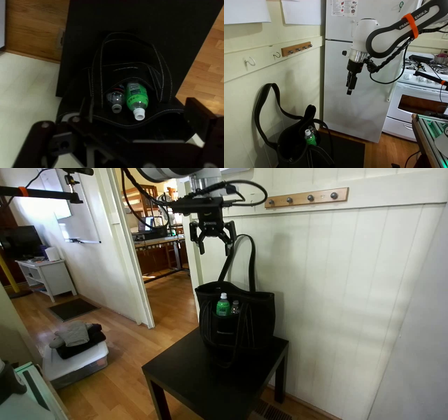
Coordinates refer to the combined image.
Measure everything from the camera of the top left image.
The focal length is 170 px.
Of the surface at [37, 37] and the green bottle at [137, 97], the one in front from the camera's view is the green bottle at [137, 97].
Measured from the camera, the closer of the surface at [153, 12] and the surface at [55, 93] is the surface at [153, 12].
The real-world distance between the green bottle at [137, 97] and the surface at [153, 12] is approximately 34.2 centimetres.
